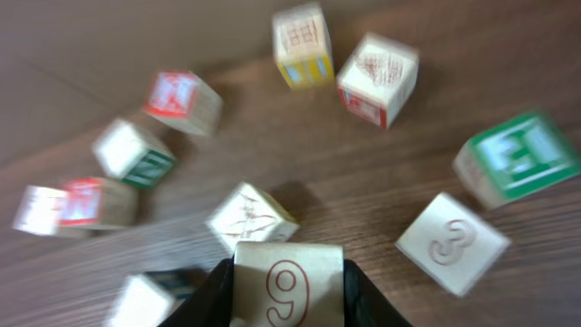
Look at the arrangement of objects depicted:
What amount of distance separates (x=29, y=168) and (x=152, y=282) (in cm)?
19.3

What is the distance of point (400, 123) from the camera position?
178 mm

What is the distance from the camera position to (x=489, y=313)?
5.53 inches

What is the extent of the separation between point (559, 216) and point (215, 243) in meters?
0.18

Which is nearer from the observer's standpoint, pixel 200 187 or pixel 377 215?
pixel 377 215

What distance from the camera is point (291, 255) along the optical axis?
91 millimetres

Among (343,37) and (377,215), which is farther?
(343,37)

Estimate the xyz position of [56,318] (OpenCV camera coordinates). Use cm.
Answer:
(-16.5, 11.0, 21.3)

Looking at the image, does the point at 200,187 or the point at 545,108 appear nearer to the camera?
the point at 545,108

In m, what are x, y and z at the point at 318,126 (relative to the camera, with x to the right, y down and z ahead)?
(0.017, -0.023, 0.193)

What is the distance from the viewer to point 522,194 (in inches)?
4.86

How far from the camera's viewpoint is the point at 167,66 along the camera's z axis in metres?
0.22

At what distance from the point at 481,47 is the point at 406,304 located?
149mm

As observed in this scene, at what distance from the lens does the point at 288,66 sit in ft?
0.60

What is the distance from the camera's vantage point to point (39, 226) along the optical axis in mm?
202

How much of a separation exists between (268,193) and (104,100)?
0.16 metres

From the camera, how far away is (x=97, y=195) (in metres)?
0.19

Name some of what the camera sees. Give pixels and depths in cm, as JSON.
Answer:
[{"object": "green cube", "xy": [518, 155], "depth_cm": 12.7}, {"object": "scratched cube", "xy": [251, 218], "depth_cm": 15.7}]
